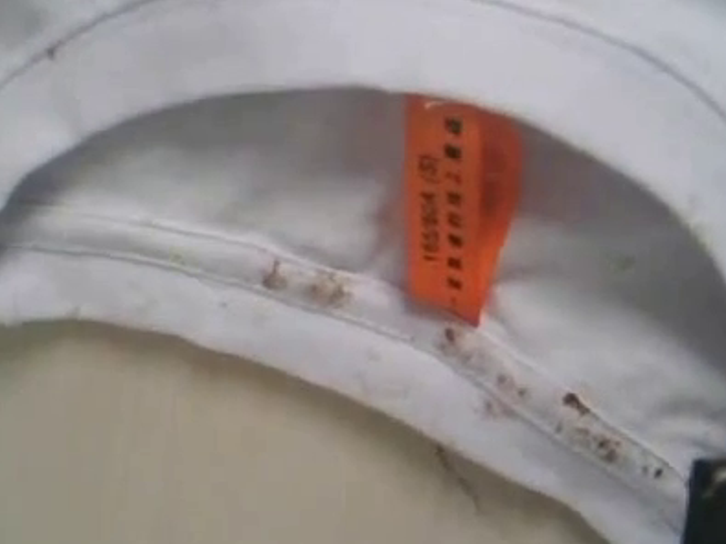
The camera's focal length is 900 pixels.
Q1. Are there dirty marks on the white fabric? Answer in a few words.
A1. Yes, there are.

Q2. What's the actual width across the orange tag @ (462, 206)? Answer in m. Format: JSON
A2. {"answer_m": 0.021}

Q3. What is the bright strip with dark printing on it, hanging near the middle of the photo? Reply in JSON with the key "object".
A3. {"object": "clothing size label"}

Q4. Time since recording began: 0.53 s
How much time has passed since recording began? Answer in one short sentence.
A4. It has been 0.53 s since recording began.

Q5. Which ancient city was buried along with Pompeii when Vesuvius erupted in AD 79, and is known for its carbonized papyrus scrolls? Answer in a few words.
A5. Herculaneum

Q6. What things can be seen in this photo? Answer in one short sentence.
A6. A white garment with brownish stains, an orange tag, a pale surface and part of something black at the edge are in view.

